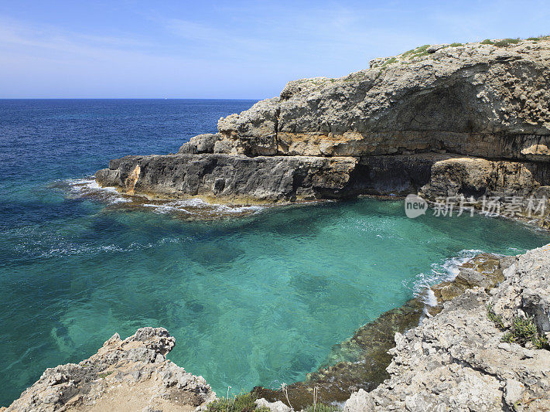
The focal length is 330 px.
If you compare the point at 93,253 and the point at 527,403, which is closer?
the point at 527,403

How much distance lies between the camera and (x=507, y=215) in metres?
29.8

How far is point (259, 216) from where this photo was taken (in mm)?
30363

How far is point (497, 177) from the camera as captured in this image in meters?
30.3

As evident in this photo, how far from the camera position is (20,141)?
213ft

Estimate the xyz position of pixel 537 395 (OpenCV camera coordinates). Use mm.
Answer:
(6079, 4398, 7749)

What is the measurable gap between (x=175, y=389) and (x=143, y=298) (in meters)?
9.77

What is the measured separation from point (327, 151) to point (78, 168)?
36.5 meters

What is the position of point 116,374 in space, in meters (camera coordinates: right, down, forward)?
(-4.85, 5.14, 9.86)

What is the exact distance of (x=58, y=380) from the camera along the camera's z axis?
920cm

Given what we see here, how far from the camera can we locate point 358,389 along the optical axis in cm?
1256

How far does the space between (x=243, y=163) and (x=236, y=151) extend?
8.35ft

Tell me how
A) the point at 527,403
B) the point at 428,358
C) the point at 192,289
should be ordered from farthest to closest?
the point at 192,289 > the point at 428,358 > the point at 527,403

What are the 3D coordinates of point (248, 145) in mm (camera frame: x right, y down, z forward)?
(-2811, -6388, 34532)

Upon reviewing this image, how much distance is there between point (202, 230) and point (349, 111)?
18.0m

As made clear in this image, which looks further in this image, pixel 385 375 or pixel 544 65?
pixel 544 65

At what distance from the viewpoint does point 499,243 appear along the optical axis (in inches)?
966

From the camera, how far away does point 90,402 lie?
29.3ft

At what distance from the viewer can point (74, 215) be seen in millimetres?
29953

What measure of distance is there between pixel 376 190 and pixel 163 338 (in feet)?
94.5

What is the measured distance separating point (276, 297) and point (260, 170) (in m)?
17.5

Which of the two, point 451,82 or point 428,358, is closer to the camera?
point 428,358

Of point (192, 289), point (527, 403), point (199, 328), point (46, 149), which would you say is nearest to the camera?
point (527, 403)
